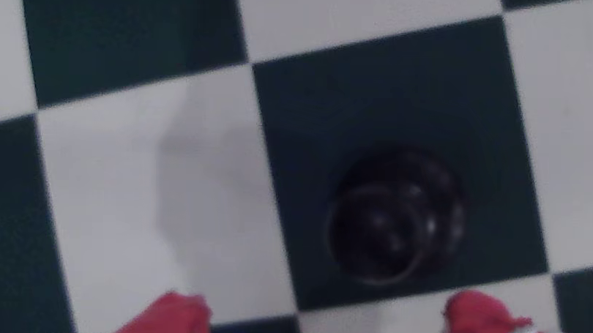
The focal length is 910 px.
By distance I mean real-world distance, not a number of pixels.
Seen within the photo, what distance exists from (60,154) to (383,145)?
5.2cm

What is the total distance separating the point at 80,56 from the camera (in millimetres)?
138

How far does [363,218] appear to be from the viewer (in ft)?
0.347

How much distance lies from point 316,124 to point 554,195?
1.38 inches

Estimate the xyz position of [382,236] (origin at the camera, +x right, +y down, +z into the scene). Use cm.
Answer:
(1.0, 0.8, 10.6)

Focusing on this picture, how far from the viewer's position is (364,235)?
0.106 m

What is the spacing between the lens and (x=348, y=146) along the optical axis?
0.128 m

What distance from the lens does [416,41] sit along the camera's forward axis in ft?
0.411

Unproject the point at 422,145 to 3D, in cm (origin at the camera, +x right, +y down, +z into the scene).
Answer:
(1.7, -0.3, 12.5)

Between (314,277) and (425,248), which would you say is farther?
(314,277)

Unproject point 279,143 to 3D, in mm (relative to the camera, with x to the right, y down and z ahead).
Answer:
(-2, -3, 131)

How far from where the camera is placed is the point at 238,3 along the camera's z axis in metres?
0.131

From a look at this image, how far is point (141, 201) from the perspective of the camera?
0.448 feet

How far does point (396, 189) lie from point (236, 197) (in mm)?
32

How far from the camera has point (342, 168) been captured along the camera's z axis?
129 millimetres

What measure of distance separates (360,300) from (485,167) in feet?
0.086

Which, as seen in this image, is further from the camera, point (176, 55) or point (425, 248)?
point (176, 55)

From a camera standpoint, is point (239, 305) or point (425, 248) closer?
point (425, 248)

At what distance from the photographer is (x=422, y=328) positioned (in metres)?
0.127

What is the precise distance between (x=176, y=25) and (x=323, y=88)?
0.081 feet
